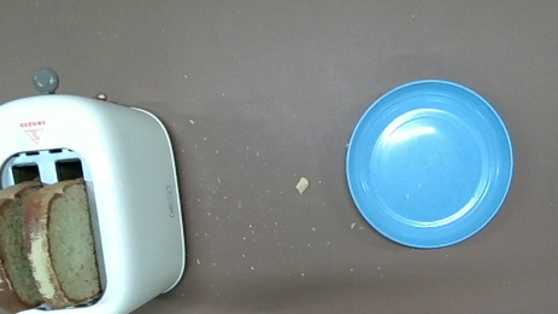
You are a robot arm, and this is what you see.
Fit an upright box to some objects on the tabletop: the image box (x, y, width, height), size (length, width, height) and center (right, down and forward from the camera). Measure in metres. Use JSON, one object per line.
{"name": "blue plate", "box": [347, 80, 166, 169], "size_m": [0.195, 0.192, 0.019], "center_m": [0.182, 0.010, 0.560]}

